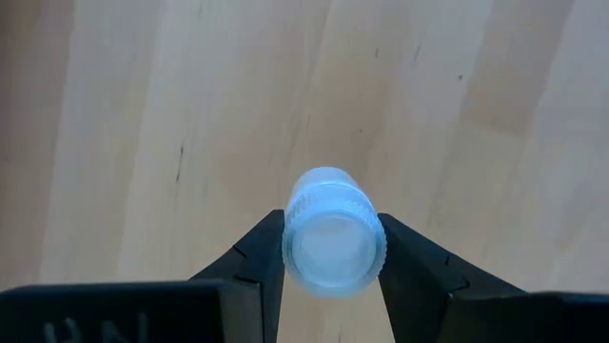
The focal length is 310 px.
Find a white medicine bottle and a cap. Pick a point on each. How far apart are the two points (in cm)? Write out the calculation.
White medicine bottle: at (335, 240), depth ≈ 8.5 cm
Cap: at (333, 205), depth ≈ 8.4 cm
Offset across the image ≈ 1.0 cm
Depth offset = 8.5 - 8.4 = 0.1 cm
Straight-line distance = √(offset across the image² + depth offset²) = √(1.0² + 0.1²) = 1.0 cm
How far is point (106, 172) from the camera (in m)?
0.19
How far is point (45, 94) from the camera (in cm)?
17.8
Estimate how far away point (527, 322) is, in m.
0.04
